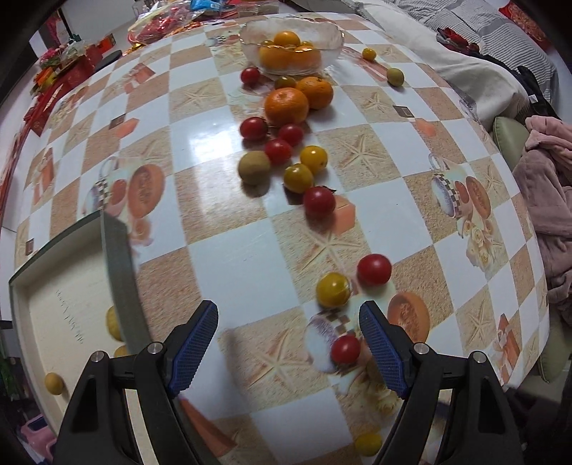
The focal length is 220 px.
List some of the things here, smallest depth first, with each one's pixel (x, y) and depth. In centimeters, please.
red cherry tomato: [345, 350], 12.6 cm
yellow cherry tomato: [333, 290], 13.1 cm
red cherry tomato: [373, 269], 13.7 cm
red cherry tomato: [318, 201], 14.3 cm
brownish green fruit: [254, 168], 14.6 cm
yellow cherry tomato: [298, 178], 15.0 cm
yellow cherry tomato: [315, 157], 15.5 cm
red cherry tomato: [278, 151], 15.5 cm
red cherry tomato: [252, 128], 15.9 cm
red cherry tomato: [293, 134], 16.1 cm
yellow cherry tomato: [282, 81], 17.6 cm
red cherry tomato: [250, 76], 18.1 cm

